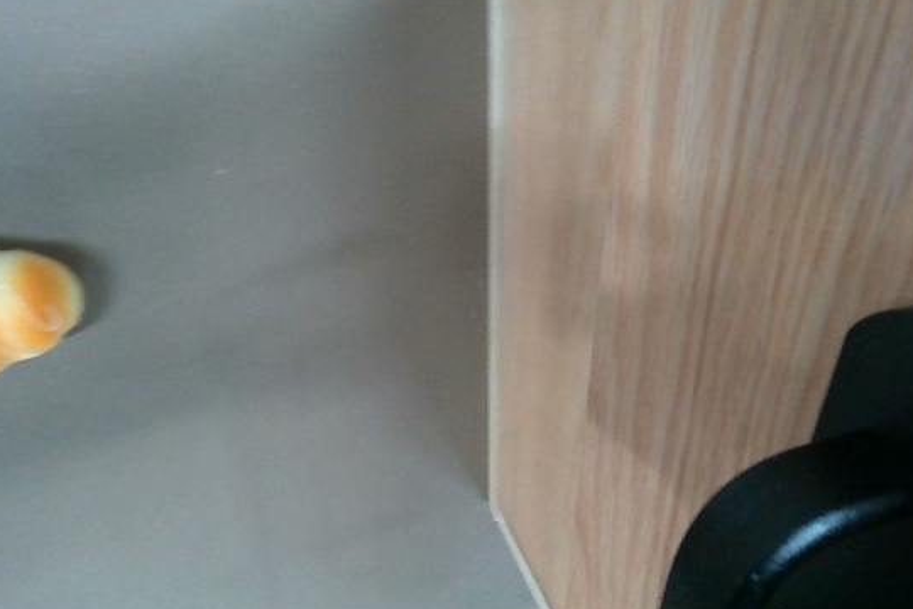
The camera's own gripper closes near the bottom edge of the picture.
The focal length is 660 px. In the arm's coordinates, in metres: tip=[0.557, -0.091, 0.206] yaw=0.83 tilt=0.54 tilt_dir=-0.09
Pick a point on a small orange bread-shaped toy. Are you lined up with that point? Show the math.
Small orange bread-shaped toy: at (21, 296)
Where the gripper would land: (339, 285)
Error right in the image ≈ -0.123 m
Error up in the image ≈ 0.026 m
Image right, in the arm's axes = (cos(yaw), sin(yaw)) = (cos(0.83), sin(0.83)) = (0.675, 0.738)
Image up, in the arm's axes = (-sin(yaw), cos(yaw)) = (-0.738, 0.675)
Move = error right × image right + error up × image up = -0.123 × (0.675, 0.738) + 0.026 × (-0.738, 0.675) = (-0.102, -0.073) m
New position = tip + move = (0.557, -0.091) + (-0.102, -0.073) = (0.455, -0.164) m
Length of the move = √((-0.102)² + (-0.073)²) = 0.125 m
Lined up (within 0.02 m)? 0.125 ≥ 0.02, so no
